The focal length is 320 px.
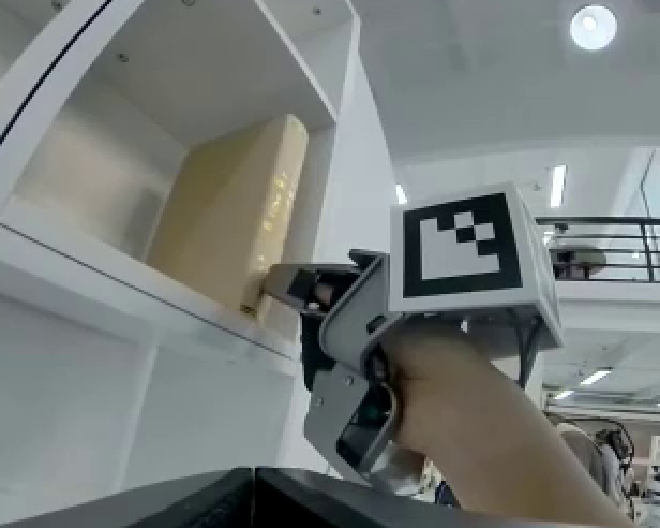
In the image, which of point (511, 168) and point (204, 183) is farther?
point (511, 168)

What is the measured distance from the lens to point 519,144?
4222 millimetres

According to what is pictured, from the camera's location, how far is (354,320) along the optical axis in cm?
15.7

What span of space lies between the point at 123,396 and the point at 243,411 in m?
0.192

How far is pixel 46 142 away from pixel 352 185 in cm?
96.5

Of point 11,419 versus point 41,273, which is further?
point 11,419

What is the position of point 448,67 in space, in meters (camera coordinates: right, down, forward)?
(1.604, -2.523, 3.988)

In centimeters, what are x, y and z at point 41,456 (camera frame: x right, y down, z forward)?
(-32.8, 22.1, 23.9)

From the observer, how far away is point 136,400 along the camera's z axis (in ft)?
1.202

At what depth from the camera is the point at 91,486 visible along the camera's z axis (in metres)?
0.285

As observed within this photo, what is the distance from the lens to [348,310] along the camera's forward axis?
0.530 feet

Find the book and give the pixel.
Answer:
(232, 220)

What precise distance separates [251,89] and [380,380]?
371 millimetres

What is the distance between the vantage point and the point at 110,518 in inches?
2.02

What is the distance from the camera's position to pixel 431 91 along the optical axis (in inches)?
165.26

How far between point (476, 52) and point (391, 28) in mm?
1102

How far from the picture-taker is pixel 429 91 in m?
4.210

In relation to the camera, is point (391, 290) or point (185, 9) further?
point (185, 9)
